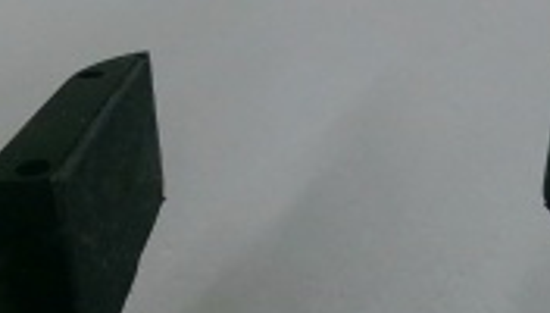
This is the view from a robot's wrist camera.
Looking through the camera, the spot at (x=214, y=64) is about seventeen centimetres away.
Looking through the camera, the spot at (x=189, y=264) is about fifteen centimetres away.
Looking through the camera, the spot at (x=489, y=154) is about sixteen centimetres away.
Looking through the camera, the spot at (x=70, y=67) is about seventeen centimetres away.
Looking through the camera, the spot at (x=379, y=120) is about sixteen centimetres away.
